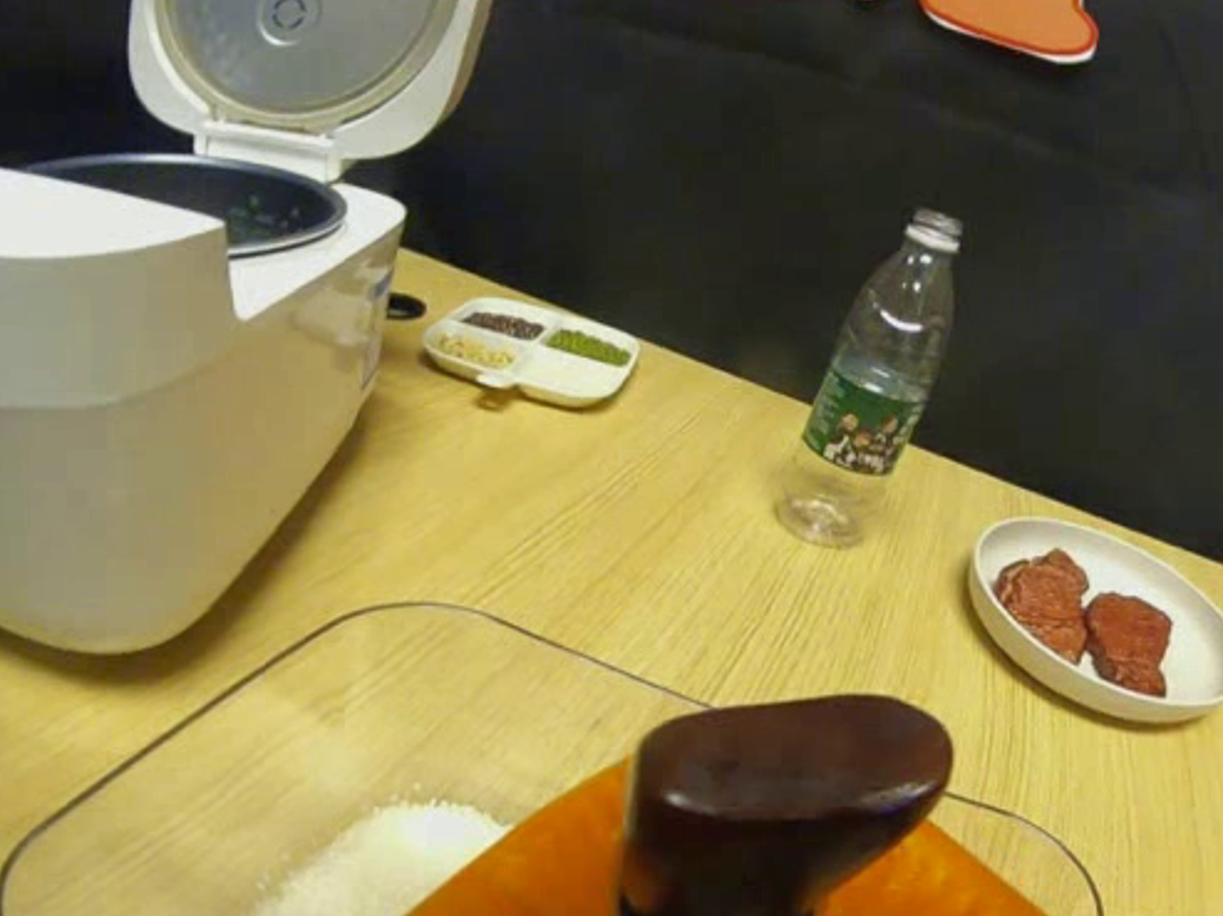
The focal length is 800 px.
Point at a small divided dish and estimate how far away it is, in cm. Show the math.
Location: (487, 343)
Endpoints: (428, 328), (631, 373)
Size in the image = sqrt((631 - 428)^2 + (373 - 328)^2) = 208 px
Actual size ≈ 17.0 cm
Depth = focal length * actual size / size in the image = 800 * 17.0 / 208 = 65.4 cm
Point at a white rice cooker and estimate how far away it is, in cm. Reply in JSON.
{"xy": [78, 331], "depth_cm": 14.5}
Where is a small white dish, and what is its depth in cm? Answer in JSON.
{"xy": [1127, 572], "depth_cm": 46.7}
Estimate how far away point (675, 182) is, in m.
0.694
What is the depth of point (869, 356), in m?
0.415
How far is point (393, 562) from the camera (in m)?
0.340
